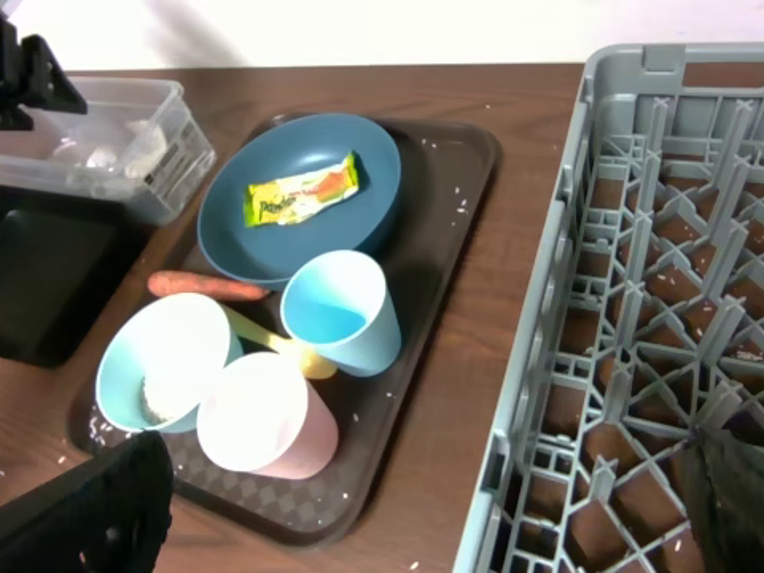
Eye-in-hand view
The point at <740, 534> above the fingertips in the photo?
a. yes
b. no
b
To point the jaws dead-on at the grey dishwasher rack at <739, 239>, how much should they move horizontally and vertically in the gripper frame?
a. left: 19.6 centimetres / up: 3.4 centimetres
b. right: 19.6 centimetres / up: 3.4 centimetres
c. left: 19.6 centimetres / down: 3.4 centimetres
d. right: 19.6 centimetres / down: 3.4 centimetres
d
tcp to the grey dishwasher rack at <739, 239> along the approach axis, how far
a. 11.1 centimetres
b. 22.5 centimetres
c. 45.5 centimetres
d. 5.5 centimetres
b
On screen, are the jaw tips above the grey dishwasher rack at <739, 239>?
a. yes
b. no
b
